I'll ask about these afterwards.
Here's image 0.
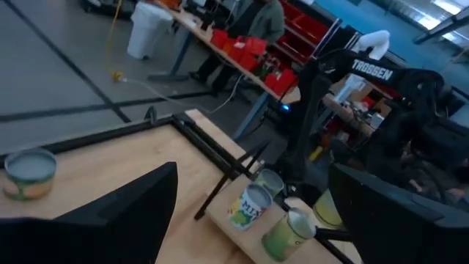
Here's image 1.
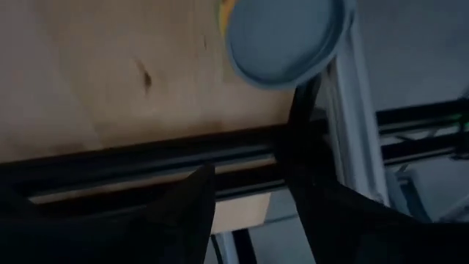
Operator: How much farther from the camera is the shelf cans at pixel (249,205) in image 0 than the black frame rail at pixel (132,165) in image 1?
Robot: 0.292 meters.
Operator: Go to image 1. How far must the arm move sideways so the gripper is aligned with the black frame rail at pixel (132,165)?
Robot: 0.097 meters left.
